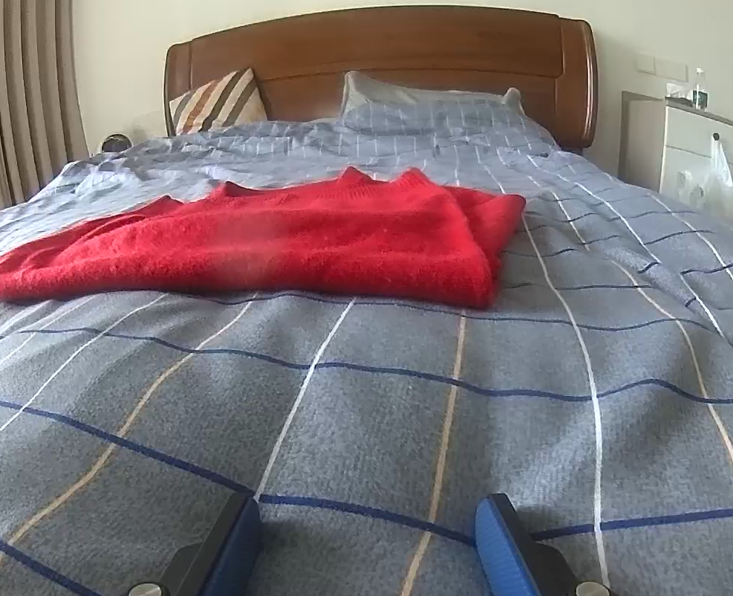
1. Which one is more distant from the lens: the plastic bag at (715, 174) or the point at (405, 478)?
The plastic bag at (715, 174).
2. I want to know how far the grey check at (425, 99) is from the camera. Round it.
1.50 metres.
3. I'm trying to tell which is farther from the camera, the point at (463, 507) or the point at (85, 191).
The point at (85, 191).
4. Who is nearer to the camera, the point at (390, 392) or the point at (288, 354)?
The point at (390, 392).
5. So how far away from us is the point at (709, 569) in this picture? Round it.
0.07 metres.
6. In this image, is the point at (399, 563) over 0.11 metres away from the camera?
No.
